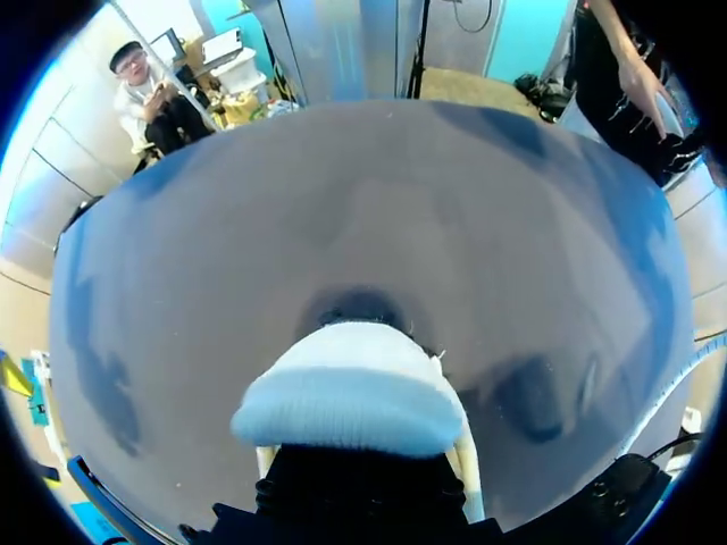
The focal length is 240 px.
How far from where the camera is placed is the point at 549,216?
0.163 metres

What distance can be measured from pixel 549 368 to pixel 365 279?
157 millimetres

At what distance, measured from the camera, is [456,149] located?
0.611 feet

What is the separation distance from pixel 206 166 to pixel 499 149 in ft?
1.015

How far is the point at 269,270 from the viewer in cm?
16.5

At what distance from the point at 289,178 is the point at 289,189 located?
0.038 feet

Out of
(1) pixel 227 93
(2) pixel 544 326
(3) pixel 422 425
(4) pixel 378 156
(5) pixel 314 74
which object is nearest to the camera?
(3) pixel 422 425

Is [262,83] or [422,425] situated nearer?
[422,425]

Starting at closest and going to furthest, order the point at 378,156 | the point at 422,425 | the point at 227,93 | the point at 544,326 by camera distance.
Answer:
the point at 422,425
the point at 544,326
the point at 378,156
the point at 227,93

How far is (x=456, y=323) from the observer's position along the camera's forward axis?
0.482ft

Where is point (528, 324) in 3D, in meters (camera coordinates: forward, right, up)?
(0.142, 0.121, -0.034)

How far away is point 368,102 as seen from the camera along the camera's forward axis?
210 millimetres

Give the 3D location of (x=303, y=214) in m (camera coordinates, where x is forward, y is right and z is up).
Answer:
(0.176, -0.044, 0.049)

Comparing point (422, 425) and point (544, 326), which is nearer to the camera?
point (422, 425)

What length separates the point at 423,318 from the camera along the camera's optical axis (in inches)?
5.88

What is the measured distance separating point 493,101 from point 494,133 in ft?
5.877

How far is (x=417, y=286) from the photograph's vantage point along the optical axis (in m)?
0.155

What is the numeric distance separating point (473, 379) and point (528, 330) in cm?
5.6

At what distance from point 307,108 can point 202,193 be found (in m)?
0.146

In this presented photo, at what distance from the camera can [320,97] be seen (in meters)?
0.459

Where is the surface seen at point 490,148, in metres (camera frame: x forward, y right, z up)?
(0.186, 0.126, 0.127)

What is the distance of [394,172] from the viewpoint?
181mm

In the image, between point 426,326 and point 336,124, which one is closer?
point 426,326
